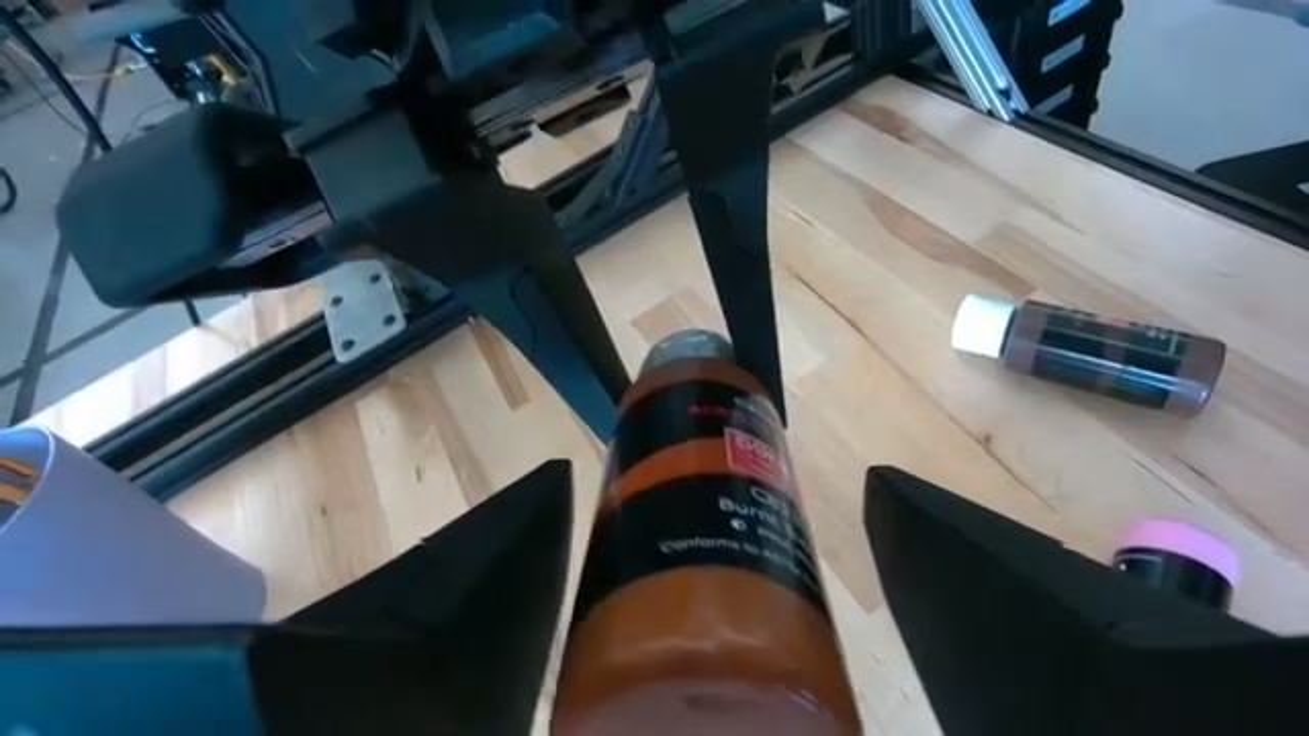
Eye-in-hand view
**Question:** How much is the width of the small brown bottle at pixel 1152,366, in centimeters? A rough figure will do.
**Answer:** 3

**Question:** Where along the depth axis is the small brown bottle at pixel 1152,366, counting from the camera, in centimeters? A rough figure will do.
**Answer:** 27

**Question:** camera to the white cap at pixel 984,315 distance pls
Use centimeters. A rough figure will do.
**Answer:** 30

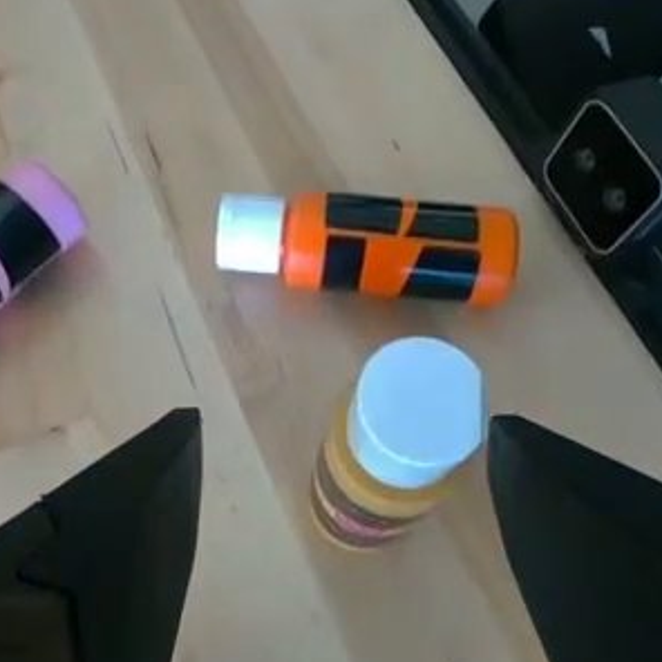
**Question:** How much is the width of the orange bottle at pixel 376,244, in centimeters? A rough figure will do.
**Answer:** 3

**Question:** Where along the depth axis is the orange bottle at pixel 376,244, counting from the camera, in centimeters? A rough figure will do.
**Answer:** 23

